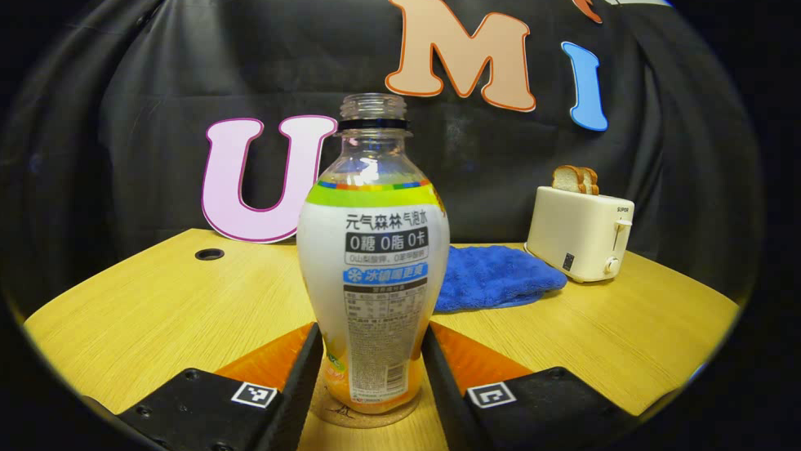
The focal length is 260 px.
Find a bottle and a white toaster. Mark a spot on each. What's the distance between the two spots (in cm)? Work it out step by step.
Bottle: pixel (373, 218), depth ≈ 8.0 cm
White toaster: pixel (580, 222), depth ≈ 31.4 cm
Gap across the image ≈ 32.4 cm
Depth gap = 31.4 − 8.0 = 23.4 cm
Distance = √(gap across the image² + depth gap²) = √(32.4² + 23.4²) = 40.0 cm
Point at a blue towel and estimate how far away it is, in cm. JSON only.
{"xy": [496, 277], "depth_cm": 31.6}
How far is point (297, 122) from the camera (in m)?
0.476
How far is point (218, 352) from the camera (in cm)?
17.6
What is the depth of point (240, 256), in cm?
39.7
